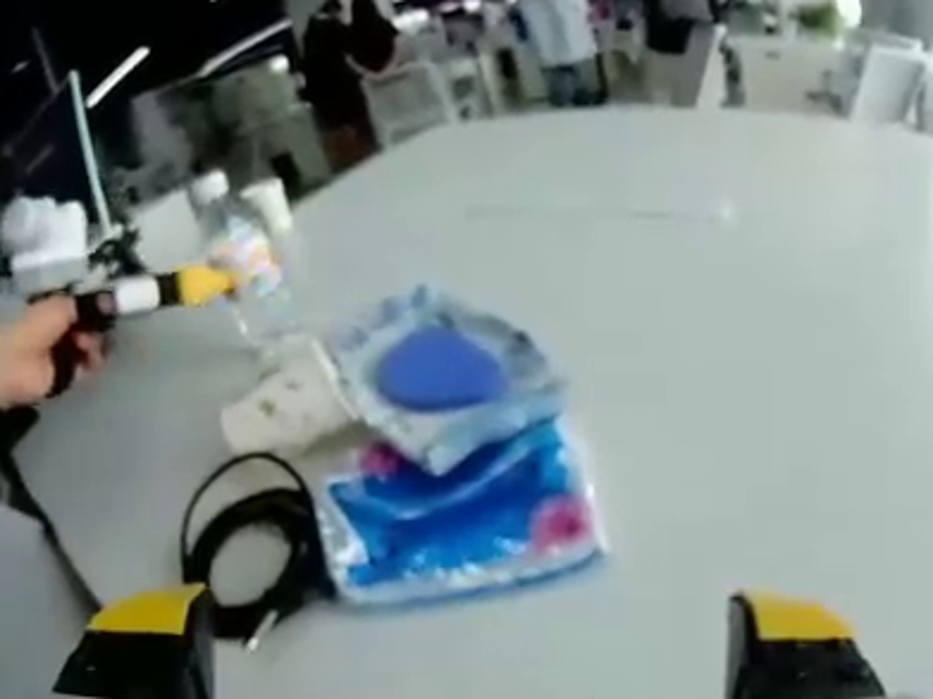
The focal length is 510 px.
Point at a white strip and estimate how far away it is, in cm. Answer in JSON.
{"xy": [139, 56], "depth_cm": 348.9}
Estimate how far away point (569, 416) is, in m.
0.31
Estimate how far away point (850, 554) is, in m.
0.18
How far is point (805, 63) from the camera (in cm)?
200.4
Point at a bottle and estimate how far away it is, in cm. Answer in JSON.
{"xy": [239, 249], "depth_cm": 39.7}
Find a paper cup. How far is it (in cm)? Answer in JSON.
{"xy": [292, 409], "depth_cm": 30.4}
